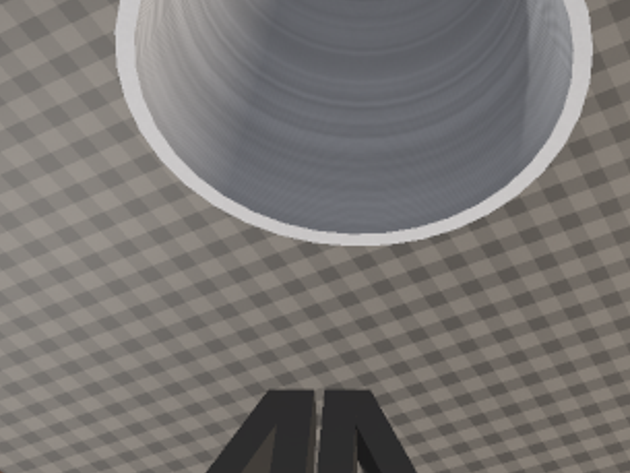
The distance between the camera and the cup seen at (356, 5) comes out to 24 cm.
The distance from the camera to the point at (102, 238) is 32 cm.
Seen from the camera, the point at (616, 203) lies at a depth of 30 cm.
